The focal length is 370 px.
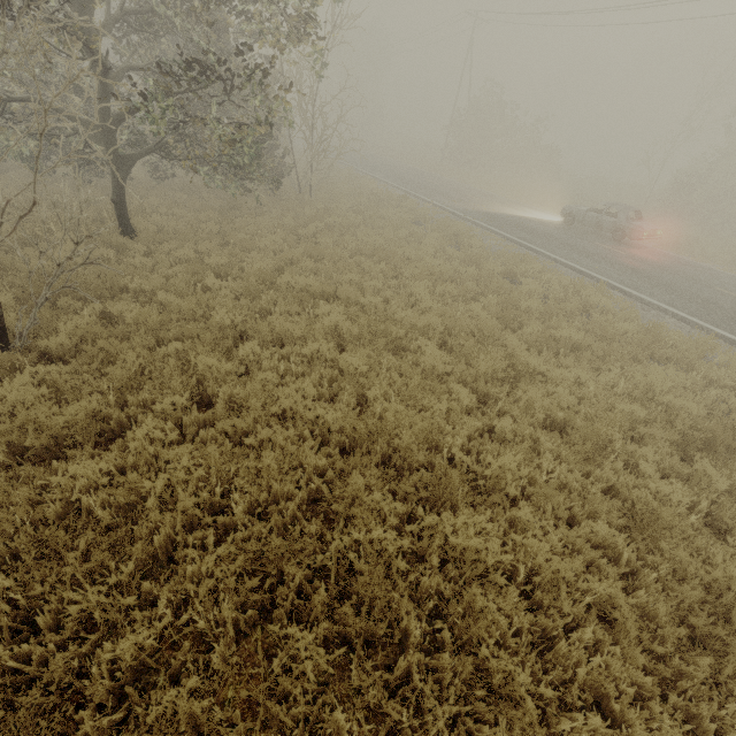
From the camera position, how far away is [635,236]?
1627cm

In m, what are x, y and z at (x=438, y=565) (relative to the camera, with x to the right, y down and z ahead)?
(0.74, 2.07, 3.87)

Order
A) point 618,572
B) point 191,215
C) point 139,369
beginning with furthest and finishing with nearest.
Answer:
point 191,215, point 139,369, point 618,572

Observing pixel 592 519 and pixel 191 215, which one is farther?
pixel 191 215

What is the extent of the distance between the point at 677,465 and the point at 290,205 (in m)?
14.9

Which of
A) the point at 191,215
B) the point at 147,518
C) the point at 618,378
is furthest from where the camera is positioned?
the point at 191,215

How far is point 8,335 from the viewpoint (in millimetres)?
6316

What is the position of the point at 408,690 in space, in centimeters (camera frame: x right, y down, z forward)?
(34, 272, 310)

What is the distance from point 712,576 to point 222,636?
495cm

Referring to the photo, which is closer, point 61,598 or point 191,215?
point 61,598

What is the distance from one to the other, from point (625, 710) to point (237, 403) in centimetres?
548

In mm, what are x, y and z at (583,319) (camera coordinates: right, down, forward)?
(5507, -1248, 9398)

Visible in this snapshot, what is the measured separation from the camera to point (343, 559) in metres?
4.07

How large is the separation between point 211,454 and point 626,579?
490cm

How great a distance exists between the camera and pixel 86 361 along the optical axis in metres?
5.85

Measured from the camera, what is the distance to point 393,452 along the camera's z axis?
17.6 ft

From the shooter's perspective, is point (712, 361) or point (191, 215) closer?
point (712, 361)

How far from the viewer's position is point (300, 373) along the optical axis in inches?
255

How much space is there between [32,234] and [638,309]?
16.8m

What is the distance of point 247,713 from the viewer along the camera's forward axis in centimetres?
297
